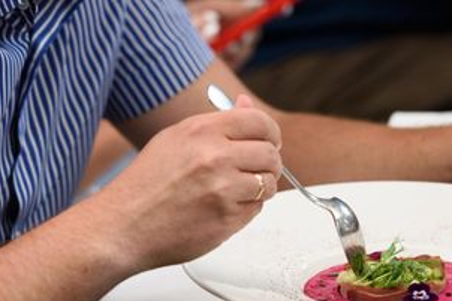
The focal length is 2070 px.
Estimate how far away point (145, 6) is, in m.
1.742
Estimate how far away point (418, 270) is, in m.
1.390
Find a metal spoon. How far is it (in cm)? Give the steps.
Location: (327, 204)
Endpoints: (208, 86), (365, 252)
Span in the image = √((365 − 208)² + (252 − 86)²) = 228 px
Actual span ≈ 16.0 cm
Distance from the camera = focal length × actual span / span in the image = 2070 × 16.0 / 228 = 145.3 cm
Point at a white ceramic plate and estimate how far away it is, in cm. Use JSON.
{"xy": [316, 247], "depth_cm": 147.2}
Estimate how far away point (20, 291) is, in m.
1.372
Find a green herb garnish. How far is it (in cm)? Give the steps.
Location: (397, 270)
Endpoints: (356, 274), (440, 268)
Span in the image = √((440 − 356)² + (274 − 268)²) = 84 px
Actual span ≈ 5.6 cm
Distance from the camera = focal length × actual span / span in the image = 2070 × 5.6 / 84 = 138.0 cm
